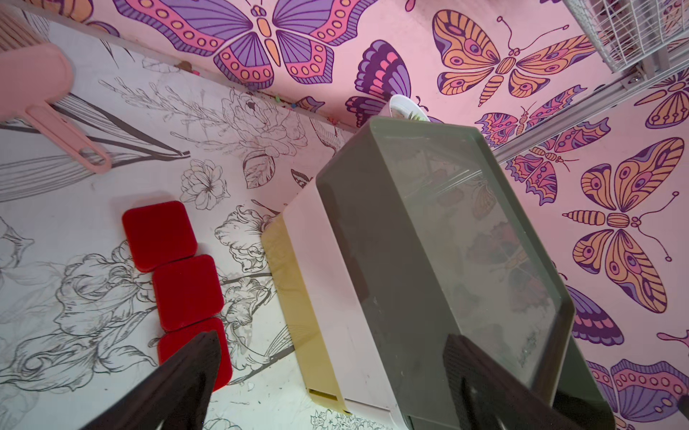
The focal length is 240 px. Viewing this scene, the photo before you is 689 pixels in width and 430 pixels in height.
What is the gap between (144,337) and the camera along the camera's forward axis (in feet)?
0.721

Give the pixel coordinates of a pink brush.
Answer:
[37, 85]

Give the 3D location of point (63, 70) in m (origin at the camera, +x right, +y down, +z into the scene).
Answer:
(-0.286, -0.140, 0.255)

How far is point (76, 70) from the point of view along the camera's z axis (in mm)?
267

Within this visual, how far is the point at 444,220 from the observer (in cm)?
16.7

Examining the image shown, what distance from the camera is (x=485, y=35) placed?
1.342 feet

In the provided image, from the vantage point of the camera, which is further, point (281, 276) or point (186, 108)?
point (186, 108)

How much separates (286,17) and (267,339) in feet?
1.303

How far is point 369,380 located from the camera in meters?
0.185

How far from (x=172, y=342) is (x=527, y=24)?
0.641 meters

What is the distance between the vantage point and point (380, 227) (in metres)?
0.149

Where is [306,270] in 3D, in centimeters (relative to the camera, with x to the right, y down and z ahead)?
(-2.5, 5.3, 22.9)

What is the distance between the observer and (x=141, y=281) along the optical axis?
234mm

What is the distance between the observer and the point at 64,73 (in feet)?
0.836

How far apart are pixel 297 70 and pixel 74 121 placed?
295 millimetres

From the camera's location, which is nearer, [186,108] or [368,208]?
[368,208]

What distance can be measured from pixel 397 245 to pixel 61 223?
292 millimetres

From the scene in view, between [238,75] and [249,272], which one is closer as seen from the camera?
[249,272]
